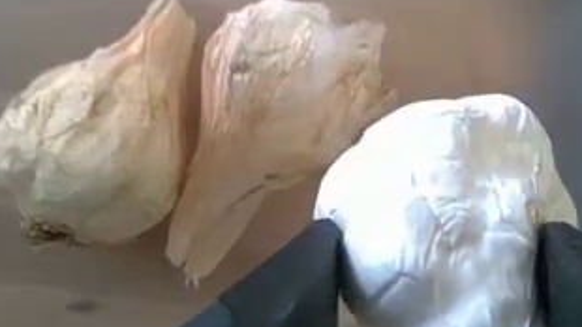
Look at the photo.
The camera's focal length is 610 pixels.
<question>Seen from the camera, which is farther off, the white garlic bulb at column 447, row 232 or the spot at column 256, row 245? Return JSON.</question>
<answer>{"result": "spot at column 256, row 245"}</answer>
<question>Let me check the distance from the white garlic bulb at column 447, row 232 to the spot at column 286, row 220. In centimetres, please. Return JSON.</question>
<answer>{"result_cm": 7.7}</answer>
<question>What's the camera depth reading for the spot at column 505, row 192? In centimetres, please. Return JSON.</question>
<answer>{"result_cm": 9.7}</answer>
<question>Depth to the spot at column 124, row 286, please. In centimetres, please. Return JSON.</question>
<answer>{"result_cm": 15.8}</answer>
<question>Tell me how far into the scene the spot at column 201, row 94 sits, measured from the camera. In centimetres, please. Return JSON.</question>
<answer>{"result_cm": 14.0}</answer>
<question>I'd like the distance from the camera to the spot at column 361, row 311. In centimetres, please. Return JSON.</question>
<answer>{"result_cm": 9.9}</answer>
